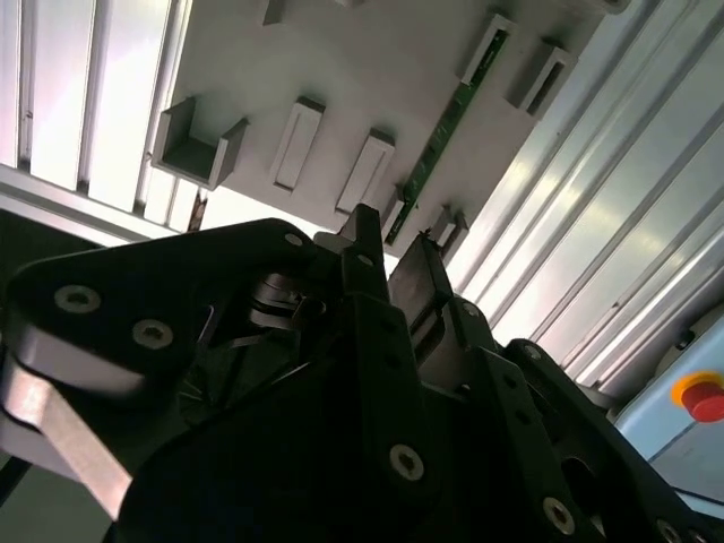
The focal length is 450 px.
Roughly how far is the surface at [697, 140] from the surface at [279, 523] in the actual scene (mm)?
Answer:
The actual distance between the surface at [697, 140] and the surface at [279, 523] is close to 333 millimeters.
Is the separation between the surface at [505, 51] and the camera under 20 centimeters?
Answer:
Nope
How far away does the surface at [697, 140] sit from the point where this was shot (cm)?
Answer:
The surface at [697, 140] appears at a camera distance of 28 centimeters.
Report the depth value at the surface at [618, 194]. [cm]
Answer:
The camera sees the surface at [618, 194] at a depth of 30 centimeters.
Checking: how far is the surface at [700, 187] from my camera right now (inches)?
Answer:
Relative to the camera, the surface at [700, 187] sits at a depth of 12 inches.
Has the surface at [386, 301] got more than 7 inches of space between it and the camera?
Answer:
Nope
